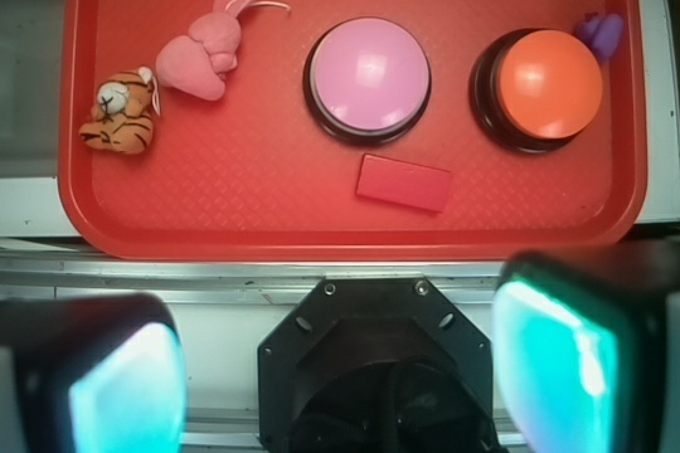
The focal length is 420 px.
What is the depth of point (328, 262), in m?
0.276
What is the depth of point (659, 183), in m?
0.295
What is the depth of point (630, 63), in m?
0.281
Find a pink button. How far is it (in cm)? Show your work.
Pixel: (368, 76)
Endpoints: (309, 77), (430, 77)
Size in the image = 430 - 309 = 121 px
True size ≈ 7.7 cm
Distance from the camera = focal length × true size / size in the image = 420 × 7.7 / 121 = 26.7 cm
